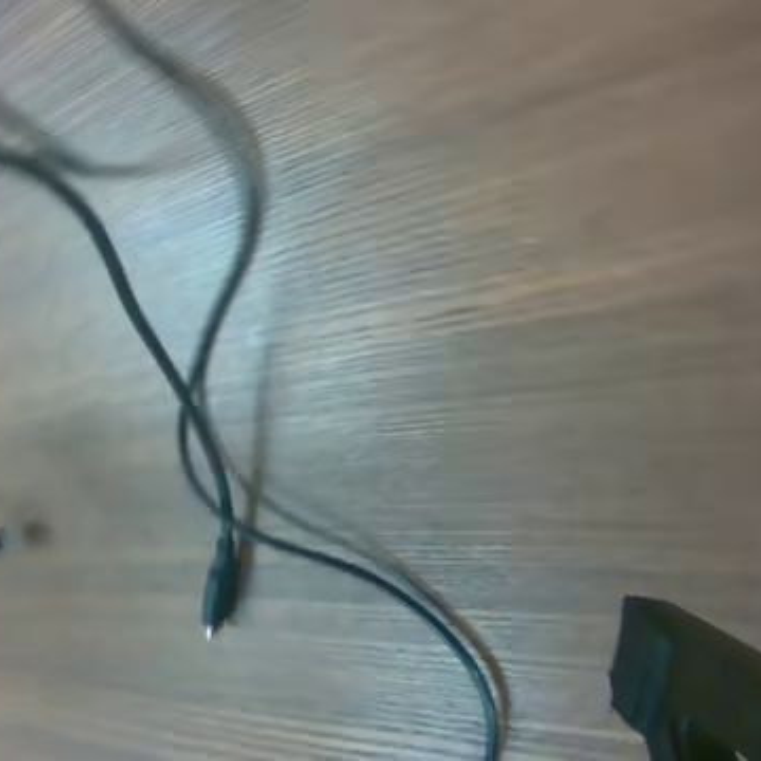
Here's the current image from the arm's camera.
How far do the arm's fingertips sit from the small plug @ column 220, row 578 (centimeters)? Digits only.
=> 16
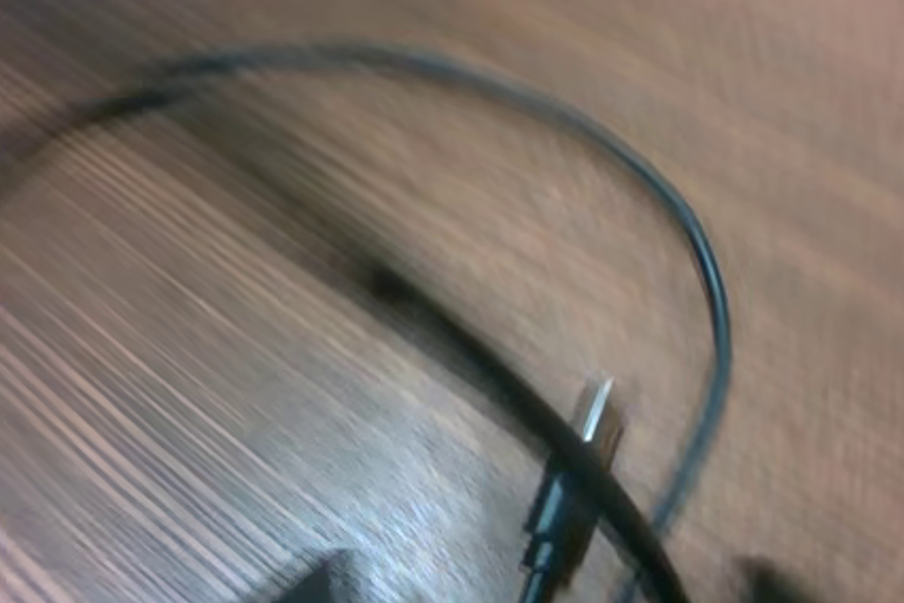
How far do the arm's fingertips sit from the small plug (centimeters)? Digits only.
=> 3
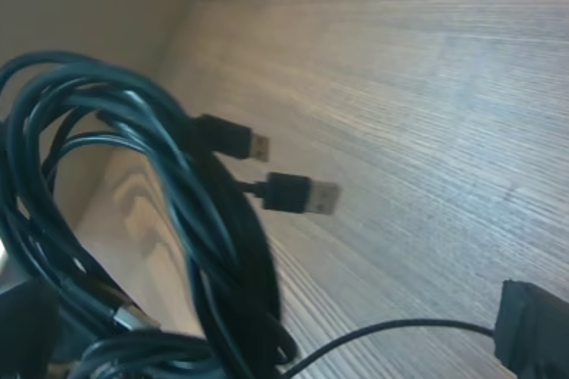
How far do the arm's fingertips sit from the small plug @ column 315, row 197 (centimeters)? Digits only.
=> 32
